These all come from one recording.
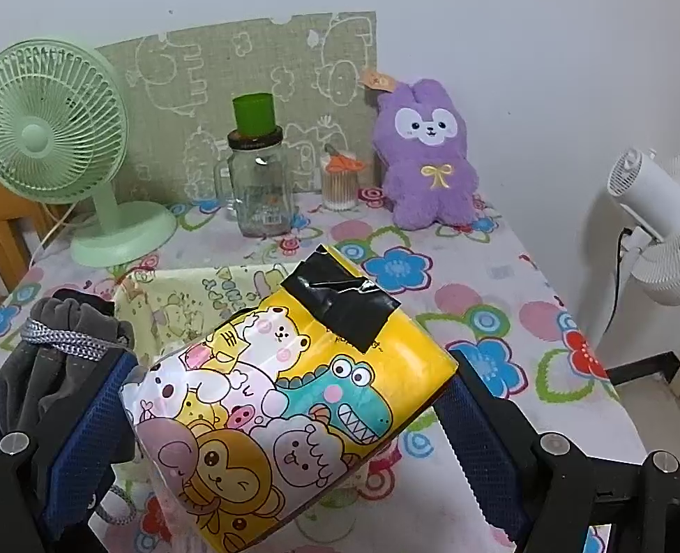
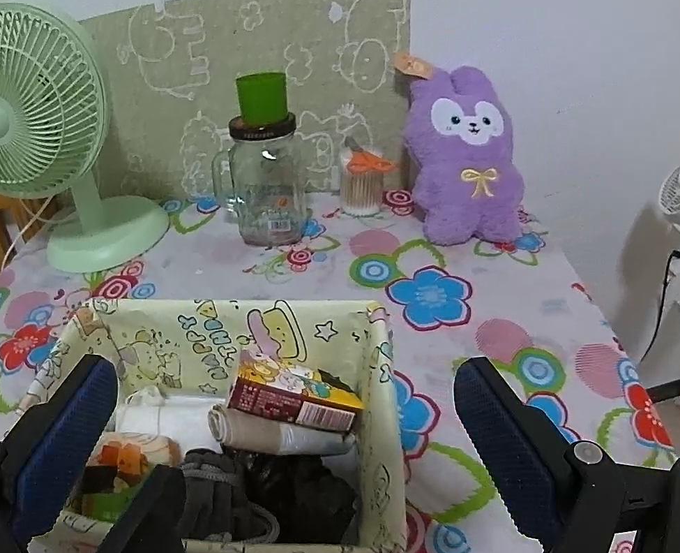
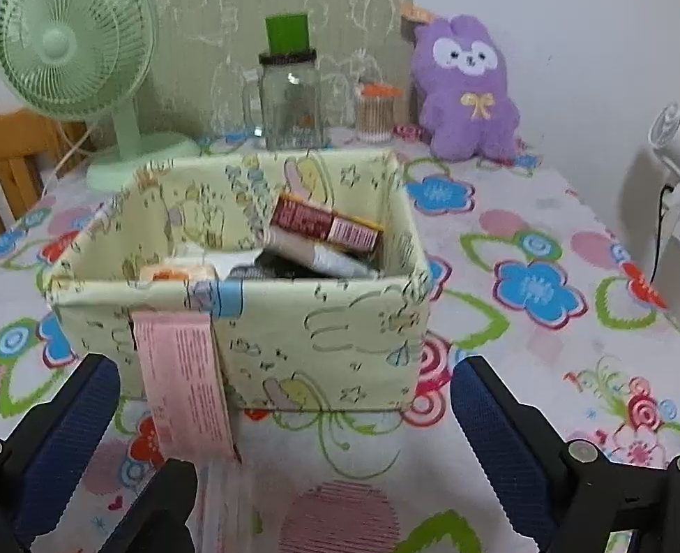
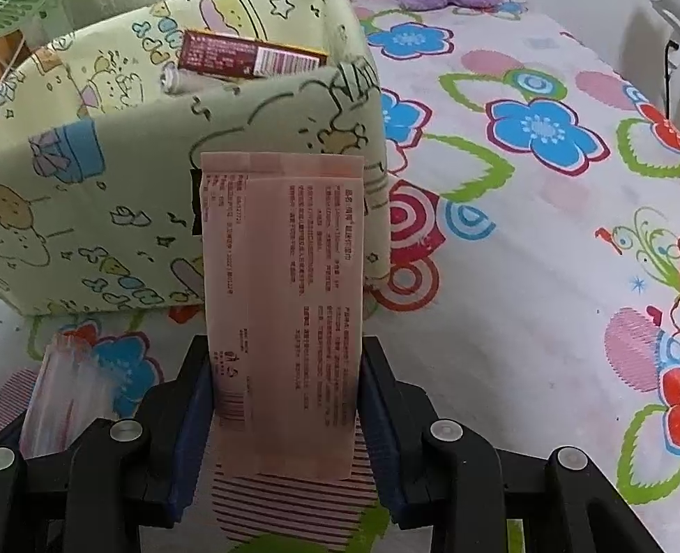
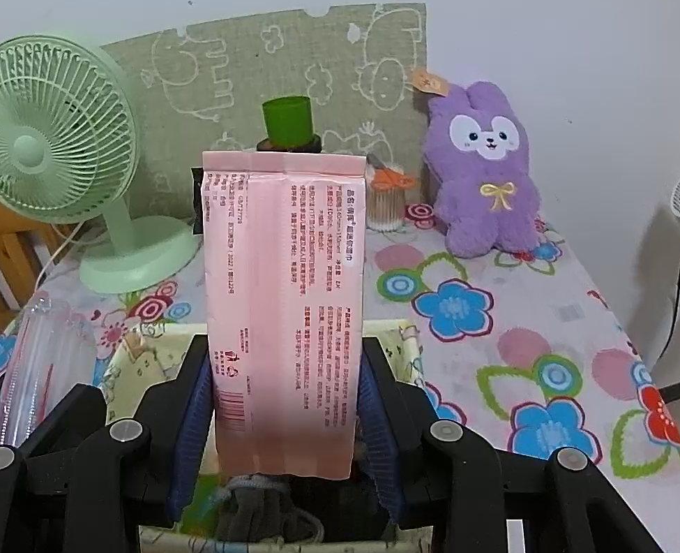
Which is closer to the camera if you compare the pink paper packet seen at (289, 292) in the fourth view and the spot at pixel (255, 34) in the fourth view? the pink paper packet seen at (289, 292) in the fourth view
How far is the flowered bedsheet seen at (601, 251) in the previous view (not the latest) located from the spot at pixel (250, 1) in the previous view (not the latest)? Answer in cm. 22.8 cm
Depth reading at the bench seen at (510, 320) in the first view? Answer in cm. 42.6 cm
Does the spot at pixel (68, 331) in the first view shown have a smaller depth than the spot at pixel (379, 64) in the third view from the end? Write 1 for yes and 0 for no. 1
